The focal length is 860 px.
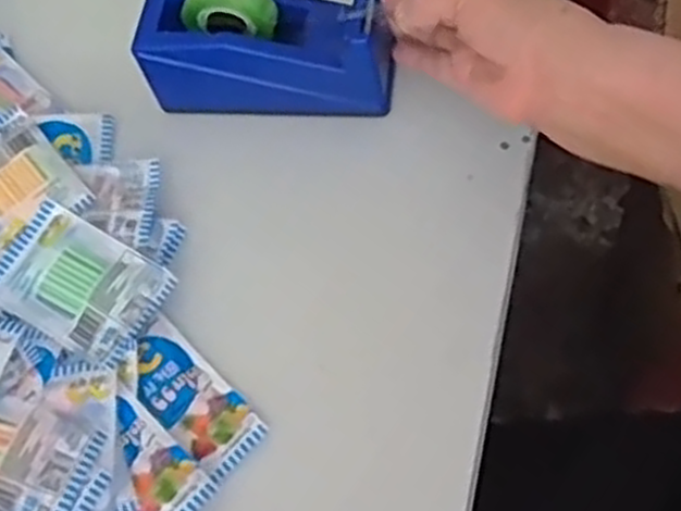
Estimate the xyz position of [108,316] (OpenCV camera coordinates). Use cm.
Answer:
(-12.8, 3.3, 47.3)

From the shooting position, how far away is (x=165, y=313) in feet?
1.582

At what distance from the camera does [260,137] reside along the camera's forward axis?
52.5cm

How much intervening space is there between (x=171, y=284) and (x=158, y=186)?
0.228ft

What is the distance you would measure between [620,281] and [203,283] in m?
0.822

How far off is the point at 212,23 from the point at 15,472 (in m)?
0.264

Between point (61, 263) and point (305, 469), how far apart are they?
17.9 cm

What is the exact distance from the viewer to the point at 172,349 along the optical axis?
1.558ft

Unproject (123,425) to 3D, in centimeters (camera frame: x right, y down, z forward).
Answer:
(-11.2, 8.6, 44.8)

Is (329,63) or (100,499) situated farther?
(329,63)

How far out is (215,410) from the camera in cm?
45.9

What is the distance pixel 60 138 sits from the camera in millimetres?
540

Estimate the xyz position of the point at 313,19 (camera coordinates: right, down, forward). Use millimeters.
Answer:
(-16, -140, 496)

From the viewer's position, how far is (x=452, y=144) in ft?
1.654

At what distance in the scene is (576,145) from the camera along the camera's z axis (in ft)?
1.438

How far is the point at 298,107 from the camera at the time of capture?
1.718 ft

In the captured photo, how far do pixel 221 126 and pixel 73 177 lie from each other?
0.096 m

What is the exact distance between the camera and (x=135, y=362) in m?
0.464

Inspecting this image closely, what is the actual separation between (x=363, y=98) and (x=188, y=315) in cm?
16.4
